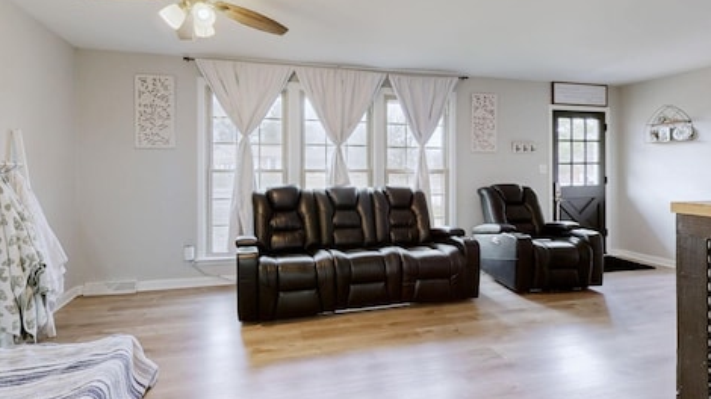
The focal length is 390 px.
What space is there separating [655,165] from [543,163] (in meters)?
1.40

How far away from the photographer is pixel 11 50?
2.65m

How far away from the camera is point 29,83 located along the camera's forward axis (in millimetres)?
2900

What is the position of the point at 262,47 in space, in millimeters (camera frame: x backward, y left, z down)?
(-3656, 920, -1500)

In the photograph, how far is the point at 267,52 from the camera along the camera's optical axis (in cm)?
380

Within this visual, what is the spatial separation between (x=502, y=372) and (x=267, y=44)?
325cm

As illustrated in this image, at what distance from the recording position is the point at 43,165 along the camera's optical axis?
3141 mm

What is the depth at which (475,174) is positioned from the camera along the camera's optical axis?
5.05m

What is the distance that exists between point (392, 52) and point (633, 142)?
12.7 feet

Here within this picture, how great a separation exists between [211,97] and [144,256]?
71.0 inches

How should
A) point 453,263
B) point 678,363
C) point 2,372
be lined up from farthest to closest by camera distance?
point 453,263 → point 2,372 → point 678,363

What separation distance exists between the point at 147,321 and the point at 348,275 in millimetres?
1676

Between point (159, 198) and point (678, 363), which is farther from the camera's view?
point (159, 198)

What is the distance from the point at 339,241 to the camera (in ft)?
12.5

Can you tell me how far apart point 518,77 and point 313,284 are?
12.5 ft

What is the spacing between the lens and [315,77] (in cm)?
424

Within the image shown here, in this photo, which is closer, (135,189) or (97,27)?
(97,27)

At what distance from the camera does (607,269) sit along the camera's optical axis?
4935 mm

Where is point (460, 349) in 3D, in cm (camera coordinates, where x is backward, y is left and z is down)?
(-274, -70, 100)

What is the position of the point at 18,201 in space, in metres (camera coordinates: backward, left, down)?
(-2.50, 2.27, 0.01)

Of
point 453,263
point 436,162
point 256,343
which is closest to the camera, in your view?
point 256,343

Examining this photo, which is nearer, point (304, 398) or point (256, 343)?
point (304, 398)

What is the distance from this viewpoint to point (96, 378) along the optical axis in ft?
6.20
